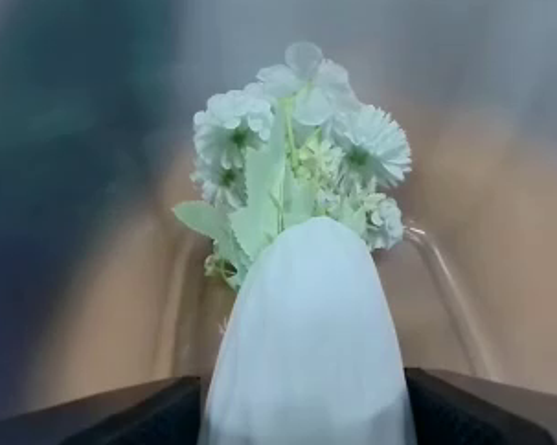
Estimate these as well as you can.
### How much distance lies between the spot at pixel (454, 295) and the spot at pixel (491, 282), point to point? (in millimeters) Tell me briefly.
I get 33 mm.

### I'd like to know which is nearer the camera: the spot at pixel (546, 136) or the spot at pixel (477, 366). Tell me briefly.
The spot at pixel (546, 136) is nearer the lens.

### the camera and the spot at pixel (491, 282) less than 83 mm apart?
No.

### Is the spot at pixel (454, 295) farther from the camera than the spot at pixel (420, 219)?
No.

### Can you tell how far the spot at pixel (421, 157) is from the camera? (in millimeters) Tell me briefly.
The depth is 210 mm.

